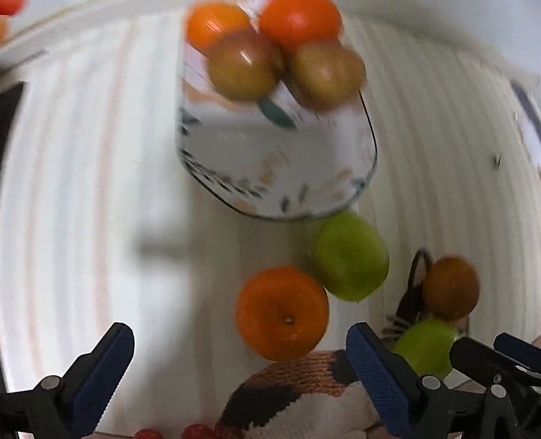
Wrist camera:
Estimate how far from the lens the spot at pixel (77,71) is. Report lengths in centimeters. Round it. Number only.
23

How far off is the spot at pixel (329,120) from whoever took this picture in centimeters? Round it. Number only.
23

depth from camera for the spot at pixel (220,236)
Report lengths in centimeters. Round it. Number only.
21

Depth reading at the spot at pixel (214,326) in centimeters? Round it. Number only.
19

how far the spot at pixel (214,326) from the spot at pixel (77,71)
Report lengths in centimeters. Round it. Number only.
32

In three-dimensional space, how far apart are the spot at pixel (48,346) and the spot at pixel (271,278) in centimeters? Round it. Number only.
21

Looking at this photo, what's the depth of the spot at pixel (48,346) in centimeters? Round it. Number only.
16

